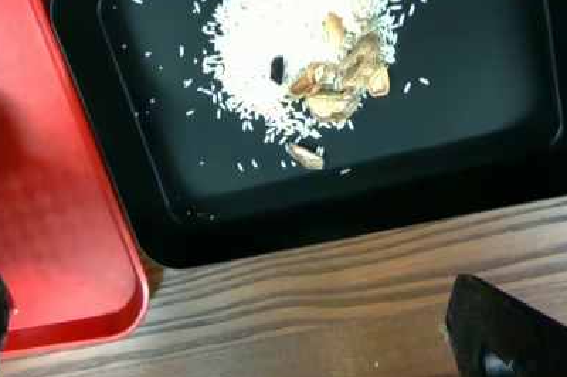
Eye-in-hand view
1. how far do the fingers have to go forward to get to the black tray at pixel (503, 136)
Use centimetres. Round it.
The gripper's remaining advance to be level with the black tray at pixel (503, 136) is 17 centimetres.
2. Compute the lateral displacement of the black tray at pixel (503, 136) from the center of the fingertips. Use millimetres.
To line the gripper up with the black tray at pixel (503, 136), it needs to move 162 millimetres to the right.
